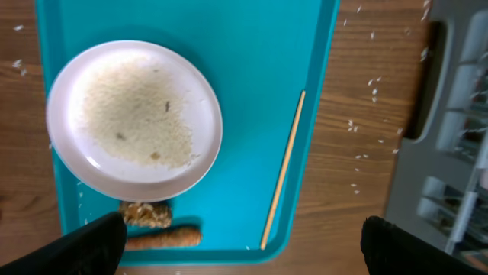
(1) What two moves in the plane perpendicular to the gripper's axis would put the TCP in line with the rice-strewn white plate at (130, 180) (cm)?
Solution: Move the gripper 14.3 centimeters to the left and 11.2 centimeters down.
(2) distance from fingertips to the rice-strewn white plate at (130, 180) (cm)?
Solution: Around 25.8 centimeters, I'd say.
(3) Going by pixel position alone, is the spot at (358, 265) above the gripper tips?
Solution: No.
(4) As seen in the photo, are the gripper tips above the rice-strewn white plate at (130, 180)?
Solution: No.
